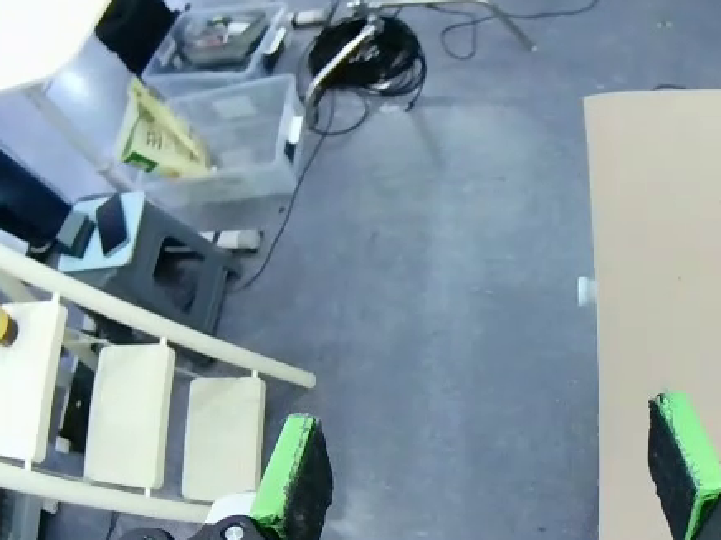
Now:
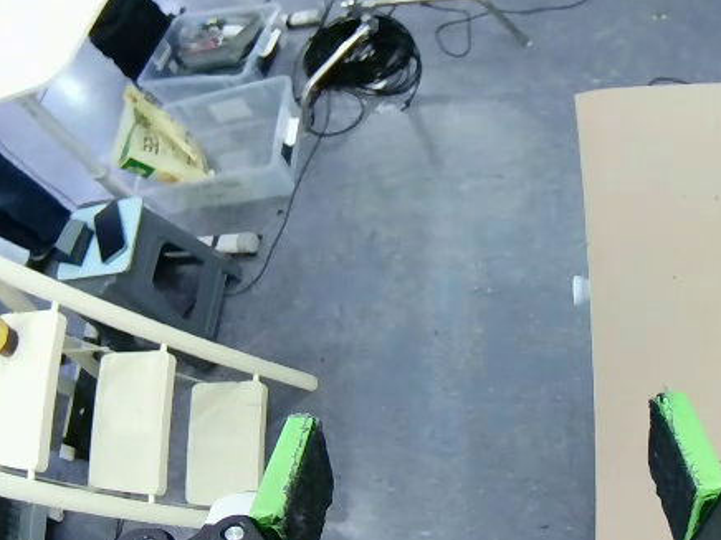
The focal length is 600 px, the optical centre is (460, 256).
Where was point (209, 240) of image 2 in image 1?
[210, 235]
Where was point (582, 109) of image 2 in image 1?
[591, 112]
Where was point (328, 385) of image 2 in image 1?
[327, 383]
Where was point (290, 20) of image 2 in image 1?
[296, 19]
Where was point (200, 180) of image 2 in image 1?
[203, 176]
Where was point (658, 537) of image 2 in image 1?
[658, 537]
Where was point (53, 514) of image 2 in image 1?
[47, 505]
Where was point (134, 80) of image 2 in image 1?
[139, 74]
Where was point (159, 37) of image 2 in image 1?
[164, 32]
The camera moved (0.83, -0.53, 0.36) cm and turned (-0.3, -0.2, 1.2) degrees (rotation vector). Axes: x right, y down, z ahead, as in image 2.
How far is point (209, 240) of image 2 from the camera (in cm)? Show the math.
Same point in image 1: (210, 235)
Lens distortion: too large to triangulate
Depth ≈ 178.4 cm
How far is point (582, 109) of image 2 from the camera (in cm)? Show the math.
Same point in image 1: (591, 112)
Lens distortion: small
Corrected for the turn = (591, 112) rotated by (0.3, 0.2, -1.2) degrees = (590, 106)
Shift in x = 590 − 582 = 8 px, too small to triangulate
Depth ≈ 61.3 cm
